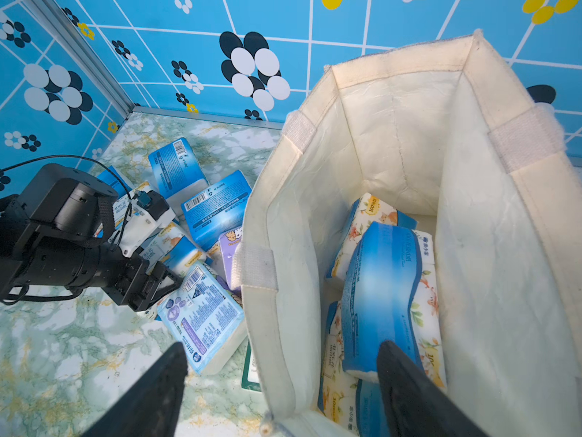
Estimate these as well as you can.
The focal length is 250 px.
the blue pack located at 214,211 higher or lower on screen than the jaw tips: higher
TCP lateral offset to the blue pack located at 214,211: left by 115 millimetres
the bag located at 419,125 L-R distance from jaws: right by 168 millimetres
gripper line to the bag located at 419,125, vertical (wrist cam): up by 46 millimetres
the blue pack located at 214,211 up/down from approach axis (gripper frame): down by 108 millimetres
